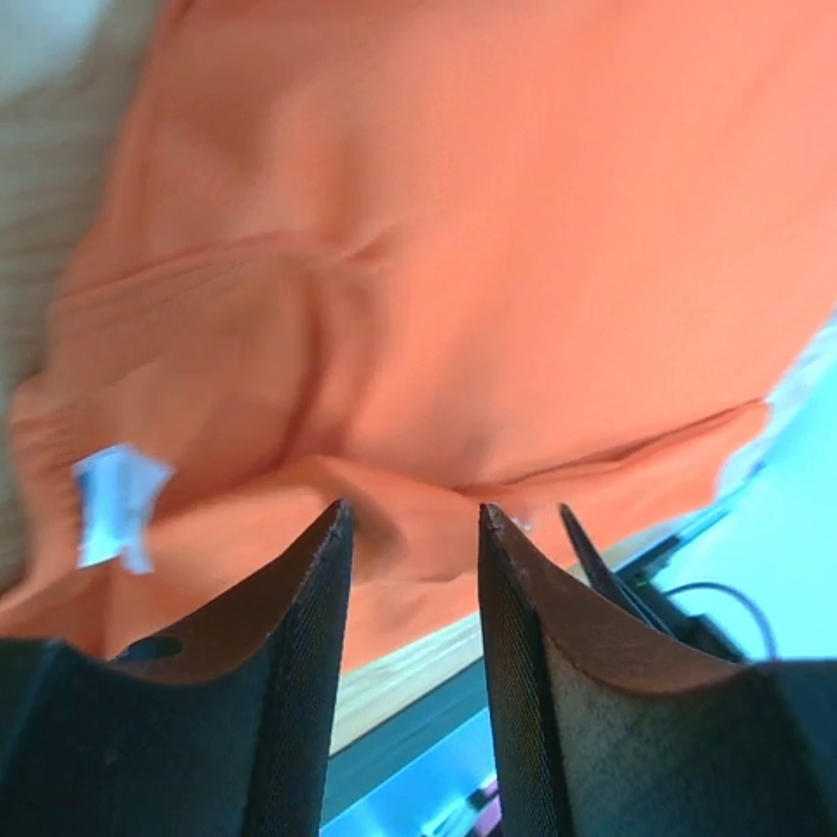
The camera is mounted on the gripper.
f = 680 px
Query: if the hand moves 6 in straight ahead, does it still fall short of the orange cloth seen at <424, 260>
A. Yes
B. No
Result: B
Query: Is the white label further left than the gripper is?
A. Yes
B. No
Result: A
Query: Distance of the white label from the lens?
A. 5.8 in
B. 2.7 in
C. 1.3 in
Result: A
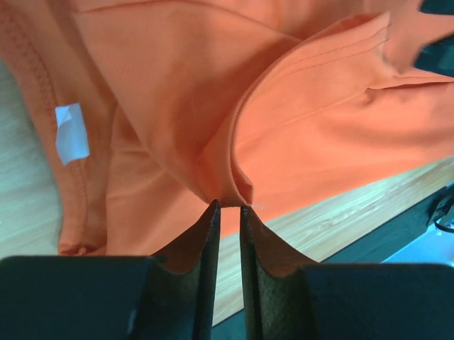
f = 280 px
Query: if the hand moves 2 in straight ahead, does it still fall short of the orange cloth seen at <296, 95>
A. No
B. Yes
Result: B
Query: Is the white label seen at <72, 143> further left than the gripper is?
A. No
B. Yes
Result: B
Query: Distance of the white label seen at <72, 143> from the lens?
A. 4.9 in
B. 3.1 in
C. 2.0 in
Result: A
